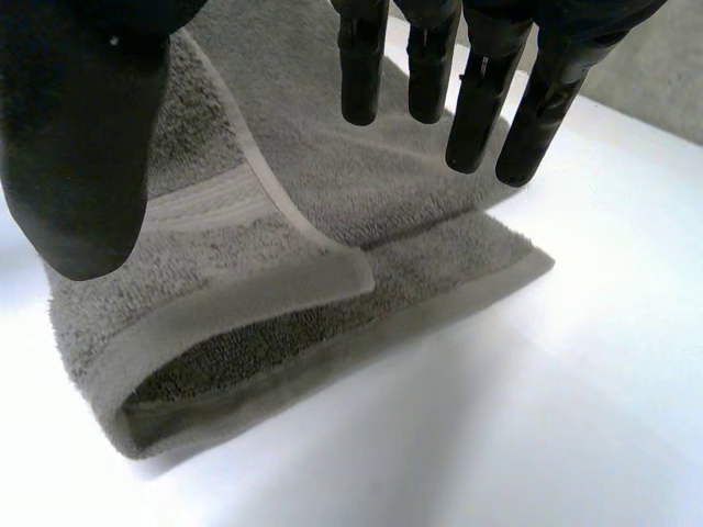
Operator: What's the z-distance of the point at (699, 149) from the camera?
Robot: 56.3 cm
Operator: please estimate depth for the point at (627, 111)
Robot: 62.5 cm
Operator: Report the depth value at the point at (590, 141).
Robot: 53.0 cm
